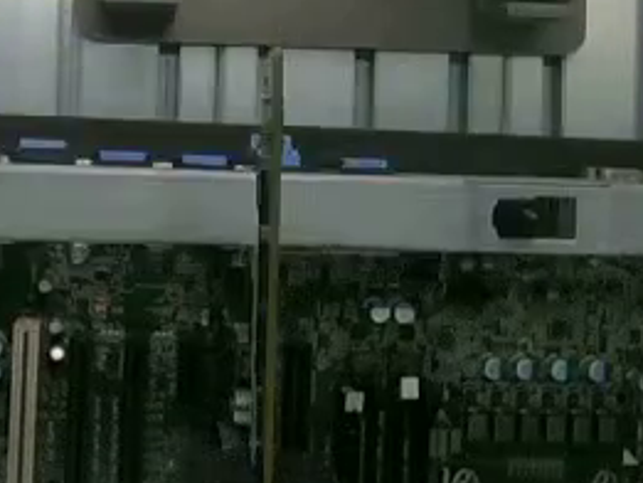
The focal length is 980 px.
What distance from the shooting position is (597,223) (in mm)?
240

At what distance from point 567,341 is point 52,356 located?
7.84 inches

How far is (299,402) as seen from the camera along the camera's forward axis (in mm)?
376

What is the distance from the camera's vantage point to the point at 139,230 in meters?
0.22

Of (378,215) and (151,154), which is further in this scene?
(151,154)

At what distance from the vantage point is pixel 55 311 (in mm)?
363

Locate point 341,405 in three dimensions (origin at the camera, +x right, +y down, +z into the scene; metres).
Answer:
(0.006, 0.061, 0.385)

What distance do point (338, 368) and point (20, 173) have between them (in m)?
0.20

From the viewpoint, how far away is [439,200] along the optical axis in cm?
23.1

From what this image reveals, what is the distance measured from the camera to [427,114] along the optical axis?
0.40m

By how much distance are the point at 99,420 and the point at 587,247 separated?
20.6 centimetres

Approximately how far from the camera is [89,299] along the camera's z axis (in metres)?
0.37

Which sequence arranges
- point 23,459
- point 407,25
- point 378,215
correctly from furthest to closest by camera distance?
point 407,25 > point 23,459 > point 378,215

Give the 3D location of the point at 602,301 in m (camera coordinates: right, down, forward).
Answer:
(0.109, 0.022, 0.405)

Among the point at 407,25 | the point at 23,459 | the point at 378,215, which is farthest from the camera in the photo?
the point at 407,25

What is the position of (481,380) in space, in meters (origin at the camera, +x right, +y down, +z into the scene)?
(0.060, 0.053, 0.398)

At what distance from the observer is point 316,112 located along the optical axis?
39.5cm

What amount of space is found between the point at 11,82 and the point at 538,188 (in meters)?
0.22

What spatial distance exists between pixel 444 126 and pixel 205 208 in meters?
0.20

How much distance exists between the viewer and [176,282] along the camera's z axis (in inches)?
14.66

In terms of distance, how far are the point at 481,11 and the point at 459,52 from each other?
0.81 inches

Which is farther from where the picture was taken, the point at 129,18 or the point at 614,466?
the point at 614,466

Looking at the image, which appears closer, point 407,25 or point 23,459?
point 23,459
